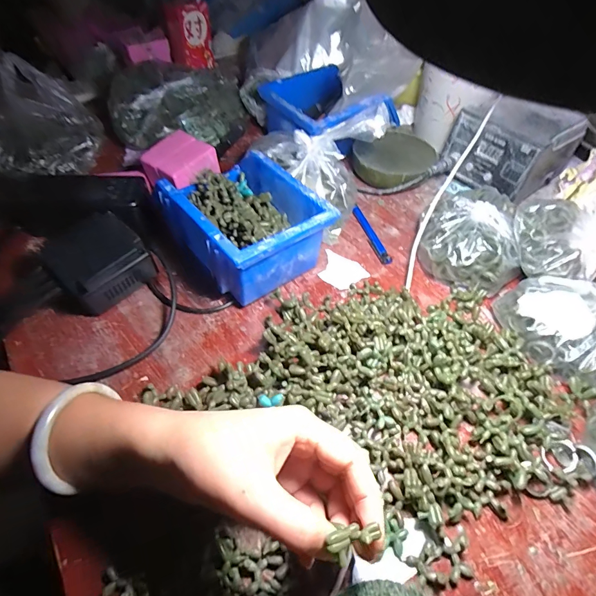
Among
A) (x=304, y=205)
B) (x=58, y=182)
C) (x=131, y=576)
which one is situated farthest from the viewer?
(x=58, y=182)

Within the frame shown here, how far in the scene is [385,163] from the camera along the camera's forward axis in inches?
19.08

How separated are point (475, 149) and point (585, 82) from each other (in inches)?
7.80

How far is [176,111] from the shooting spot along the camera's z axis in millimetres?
521

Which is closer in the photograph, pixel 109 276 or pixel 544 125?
pixel 109 276

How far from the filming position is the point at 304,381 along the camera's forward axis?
0.31m

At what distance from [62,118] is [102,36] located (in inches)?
18.34

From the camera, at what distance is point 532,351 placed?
33.6 cm

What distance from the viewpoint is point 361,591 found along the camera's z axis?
0.730ft

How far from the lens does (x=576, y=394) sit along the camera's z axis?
317 mm

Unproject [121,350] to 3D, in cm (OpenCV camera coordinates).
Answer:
(-16.4, 4.9, 34.4)

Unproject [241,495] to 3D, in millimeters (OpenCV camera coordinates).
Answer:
(-29, 99, 185)

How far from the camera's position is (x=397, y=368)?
327mm

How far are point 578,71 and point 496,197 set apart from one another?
0.26m

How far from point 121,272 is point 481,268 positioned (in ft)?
1.17

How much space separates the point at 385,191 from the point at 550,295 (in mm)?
234

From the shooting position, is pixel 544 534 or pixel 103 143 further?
pixel 103 143

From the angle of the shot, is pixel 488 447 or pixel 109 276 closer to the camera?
pixel 488 447

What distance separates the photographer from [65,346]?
1.135 ft

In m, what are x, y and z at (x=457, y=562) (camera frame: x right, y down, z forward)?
(0.108, 0.178, 0.248)

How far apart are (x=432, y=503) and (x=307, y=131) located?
40.9 cm

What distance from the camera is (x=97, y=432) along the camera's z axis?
0.731 ft

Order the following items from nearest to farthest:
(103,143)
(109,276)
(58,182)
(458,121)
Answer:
1. (109,276)
2. (58,182)
3. (458,121)
4. (103,143)
